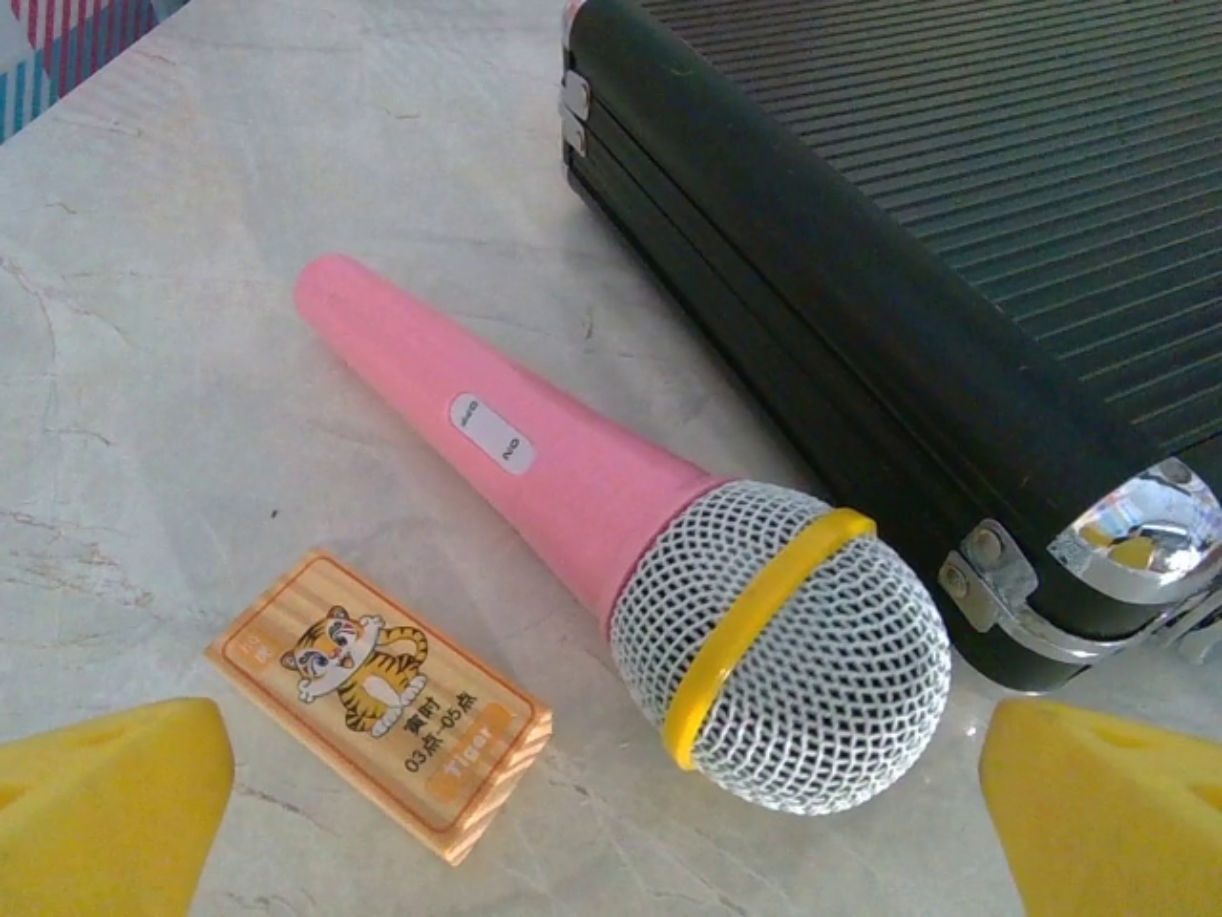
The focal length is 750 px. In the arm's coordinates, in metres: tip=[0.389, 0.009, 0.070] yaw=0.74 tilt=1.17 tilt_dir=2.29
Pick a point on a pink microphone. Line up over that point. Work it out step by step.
Pink microphone: pixel (573, 516)
Going straight down, the gripper lands at: (589, 852)
Gap right in the picture ≈ -0.004 m
Gap up in the picture ≈ 0.049 m
Picture right, in the arm's axes = (cos(yaw), sin(yaw)) = (cos(0.74), sin(0.74)) = (0.738, 0.674)
Picture up, in the arm's axes = (-sin(yaw), cos(yaw)) = (-0.674, 0.738)
Move = gap right · picture right + gap up · picture up = -0.004 · (0.738, 0.674) + 0.049 · (-0.674, 0.738) = (-0.036, 0.033) m
New position = tip + move = (0.389, 0.009) + (-0.036, 0.033) = (0.353, 0.042) m
Distance to move = √((-0.036)² + 0.033²) = 0.049 m
Lined up before moving (within 0.02 m)? 0.049 ≥ 0.02, so no
